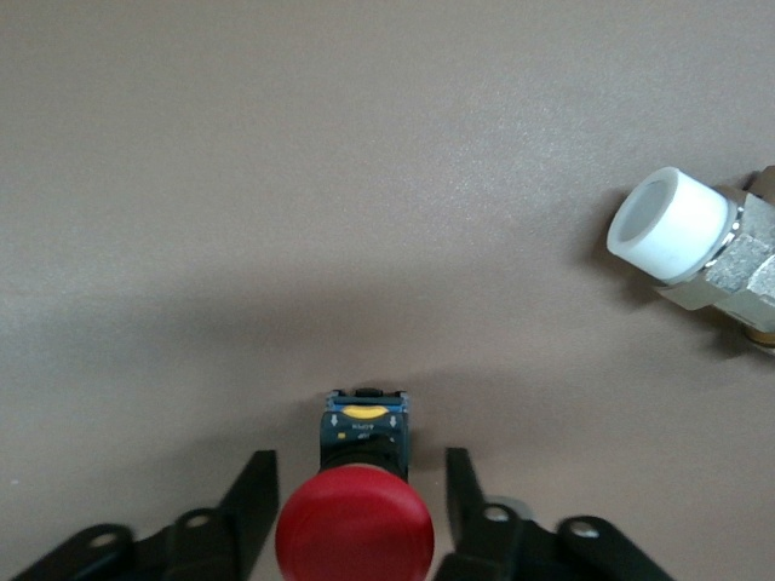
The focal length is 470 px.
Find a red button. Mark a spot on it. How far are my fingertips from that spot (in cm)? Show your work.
Where the fingertips would meet: pixel (361, 473), depth ≈ 16.4 cm
Red button: pixel (356, 523), depth ≈ 11.0 cm
Forward = object depth - fingertip depth = 11.0 - 16.4 = -5.4 cm
Right of the fingertips ≈ 0.2 cm
Down from the fingertips ≈ -0.8 cm
Distance = √(forward² + right² + down²) = √((-5.4)² + 0.2² + (-0.8)²) = 5.5 cm
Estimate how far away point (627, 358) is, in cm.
18.4
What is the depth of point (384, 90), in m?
0.172
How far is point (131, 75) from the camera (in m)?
0.170
